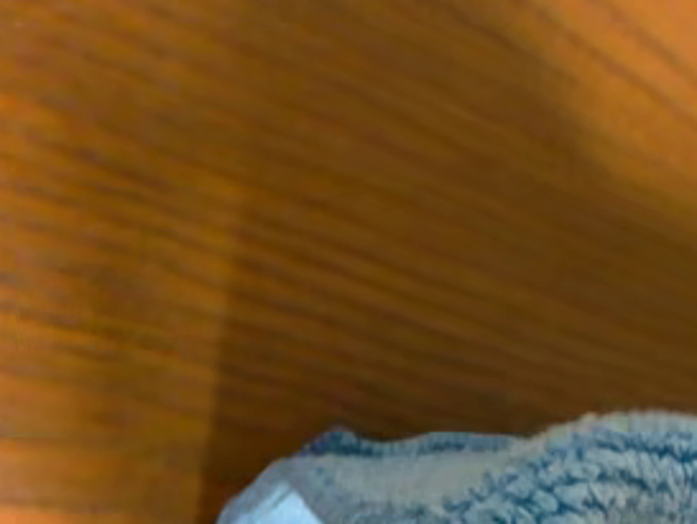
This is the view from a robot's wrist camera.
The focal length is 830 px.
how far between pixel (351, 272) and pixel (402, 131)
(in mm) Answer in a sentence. They're about 35 mm apart.
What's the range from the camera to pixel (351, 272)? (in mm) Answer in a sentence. I'd say 190 mm.
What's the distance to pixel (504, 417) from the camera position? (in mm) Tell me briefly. 203 mm.
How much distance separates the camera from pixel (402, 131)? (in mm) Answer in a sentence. Pixel (402, 131) sits about 196 mm away.
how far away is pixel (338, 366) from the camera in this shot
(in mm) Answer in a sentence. Pixel (338, 366) sits about 188 mm away.
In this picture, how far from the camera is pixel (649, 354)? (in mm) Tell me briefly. 221 mm.
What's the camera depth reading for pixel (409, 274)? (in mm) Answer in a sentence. Its depth is about 195 mm.
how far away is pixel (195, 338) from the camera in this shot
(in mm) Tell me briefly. 177 mm, roughly.
